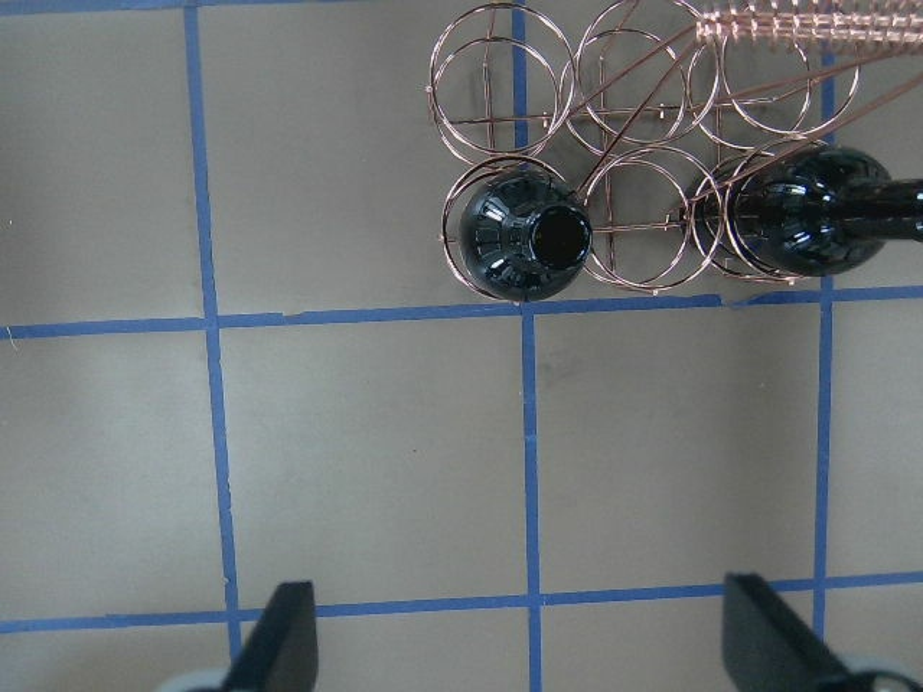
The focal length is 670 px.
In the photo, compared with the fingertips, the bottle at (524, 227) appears higher.
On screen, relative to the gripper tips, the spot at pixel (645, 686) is lower.
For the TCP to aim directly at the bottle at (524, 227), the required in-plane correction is 12 mm to the right and 96 mm up.
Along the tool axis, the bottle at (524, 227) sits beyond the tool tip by 120 mm.
